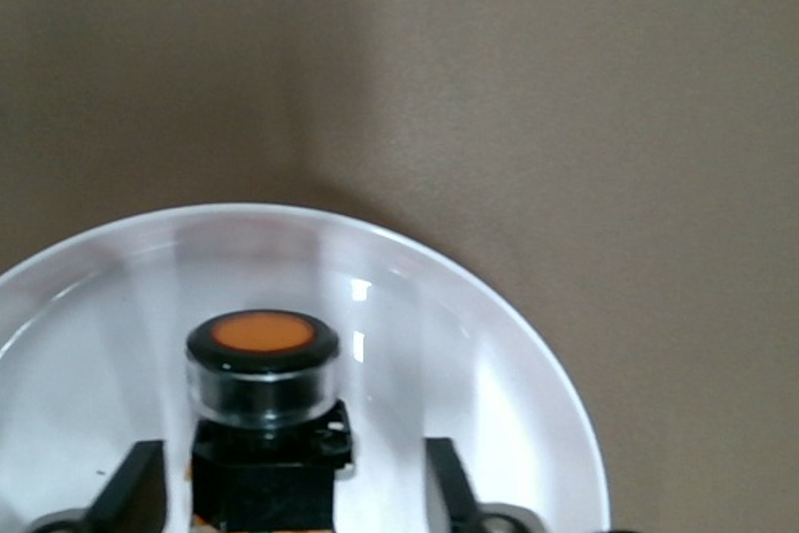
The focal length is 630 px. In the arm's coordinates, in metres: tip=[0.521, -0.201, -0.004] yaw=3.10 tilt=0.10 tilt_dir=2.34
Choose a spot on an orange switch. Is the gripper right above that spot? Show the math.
Orange switch: at (262, 406)
Spot straight below the gripper: (293, 464)
Gap right in the image ~ -0.006 m
Gap up in the image ~ 0.032 m
Image right, in the arm's axes = (cos(yaw), sin(yaw)) = (cos(3.10), sin(3.10)) = (-0.999, 0.042)
Image up, in the arm's axes = (-sin(yaw), cos(yaw)) = (-0.042, -0.999)
Move = gap right * image right + gap up * image up = -0.006 * (-0.999, 0.042) + 0.032 * (-0.042, -0.999) = (0.005, -0.032) m
Target = tip + move = (0.521, -0.201) + (0.005, -0.032) = (0.526, -0.233) m
Length of the move = sqrt(0.005**2 + (-0.032)**2) = 0.032 m
Lined up (within 0.02 m)? 0.032 >= 0.02, so no
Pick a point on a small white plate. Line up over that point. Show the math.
Small white plate: at (8, 333)
Spot straight below the gripper: (293, 464)
Gap right in the image ~ -0.067 m
Gap up in the image ~ 0.040 m
Image right, in the arm's axes = (cos(yaw), sin(yaw)) = (cos(3.10), sin(3.10)) = (-0.999, 0.042)
Image up, in the arm's axes = (-sin(yaw), cos(yaw)) = (-0.042, -0.999)
Move = gap right * image right + gap up * image up = -0.067 * (-0.999, 0.042) + 0.040 * (-0.042, -0.999) = (0.065, -0.043) m
Target = tip + move = (0.521, -0.201) + (0.065, -0.043) = (0.586, -0.244) m
Length of the move = sqrt(0.065**2 + (-0.043)**2) = 0.078 m
Already lined up (within 0.02 m)? 0.078 >= 0.02, so no
